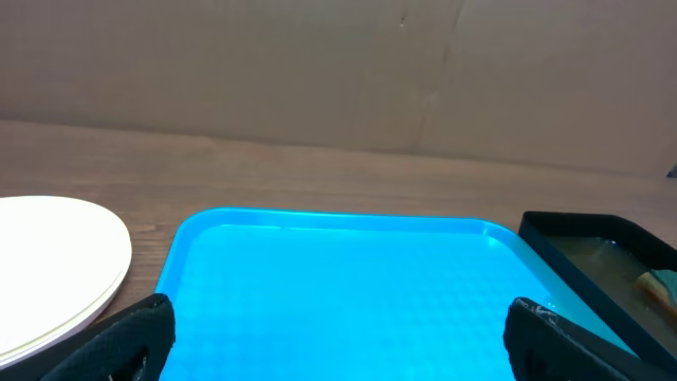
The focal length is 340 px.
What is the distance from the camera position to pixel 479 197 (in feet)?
1.853

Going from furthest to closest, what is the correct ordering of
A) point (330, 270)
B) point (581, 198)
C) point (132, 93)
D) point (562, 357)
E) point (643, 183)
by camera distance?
point (643, 183), point (581, 198), point (132, 93), point (330, 270), point (562, 357)

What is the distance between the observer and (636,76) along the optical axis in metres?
0.685

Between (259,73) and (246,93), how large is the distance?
0.039m

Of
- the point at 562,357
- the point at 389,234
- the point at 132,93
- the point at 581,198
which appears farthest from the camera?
the point at 581,198

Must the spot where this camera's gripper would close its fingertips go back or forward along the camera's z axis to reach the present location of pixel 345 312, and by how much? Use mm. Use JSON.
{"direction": "forward", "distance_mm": 212}

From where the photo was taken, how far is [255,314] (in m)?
0.289

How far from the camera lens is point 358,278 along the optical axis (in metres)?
0.347

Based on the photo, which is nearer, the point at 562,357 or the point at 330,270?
the point at 562,357

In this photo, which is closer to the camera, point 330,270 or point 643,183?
point 330,270

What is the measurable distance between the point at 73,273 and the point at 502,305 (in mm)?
399

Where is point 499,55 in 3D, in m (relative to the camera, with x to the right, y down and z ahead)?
(0.285, -0.244, 0.611)

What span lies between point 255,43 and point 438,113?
34.9 cm

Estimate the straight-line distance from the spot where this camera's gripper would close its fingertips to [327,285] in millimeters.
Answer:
244

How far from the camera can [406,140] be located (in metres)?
0.668

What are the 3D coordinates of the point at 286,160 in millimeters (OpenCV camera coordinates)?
(-88, -51, 559)

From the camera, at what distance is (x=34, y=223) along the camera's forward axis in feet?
1.023

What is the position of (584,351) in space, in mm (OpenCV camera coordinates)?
(48, 31, 66)

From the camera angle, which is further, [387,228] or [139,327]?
[387,228]

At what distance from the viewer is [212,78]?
54.1 cm

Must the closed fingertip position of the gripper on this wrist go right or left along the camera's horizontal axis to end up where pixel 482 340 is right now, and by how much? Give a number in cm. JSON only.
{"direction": "right", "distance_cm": 12.8}

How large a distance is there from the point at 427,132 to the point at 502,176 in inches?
6.58

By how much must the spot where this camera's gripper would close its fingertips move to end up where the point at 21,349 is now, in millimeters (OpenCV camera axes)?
(-195, 64, 114)

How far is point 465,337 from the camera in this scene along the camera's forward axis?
305mm

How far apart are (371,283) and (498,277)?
15.3cm

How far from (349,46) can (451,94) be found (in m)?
0.215

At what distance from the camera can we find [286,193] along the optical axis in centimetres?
47.0
